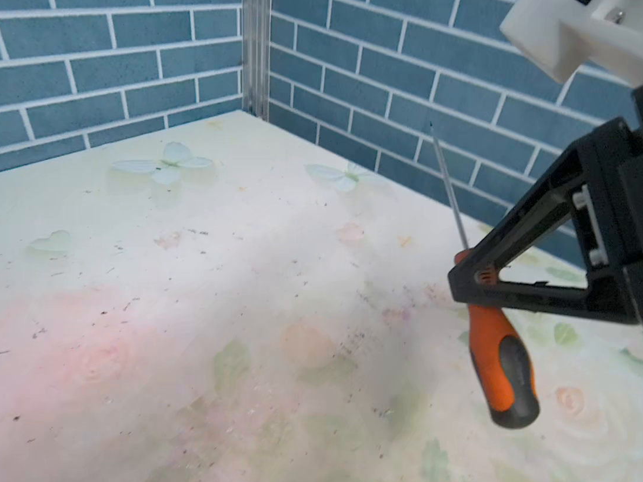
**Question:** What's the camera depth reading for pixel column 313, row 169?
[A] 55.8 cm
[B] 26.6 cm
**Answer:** [A] 55.8 cm

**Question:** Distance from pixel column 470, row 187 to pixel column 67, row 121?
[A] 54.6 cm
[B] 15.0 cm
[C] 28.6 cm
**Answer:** [A] 54.6 cm

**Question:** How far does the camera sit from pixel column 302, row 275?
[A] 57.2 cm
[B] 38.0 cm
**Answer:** [B] 38.0 cm

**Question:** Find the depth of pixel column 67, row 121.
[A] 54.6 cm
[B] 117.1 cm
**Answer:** [A] 54.6 cm

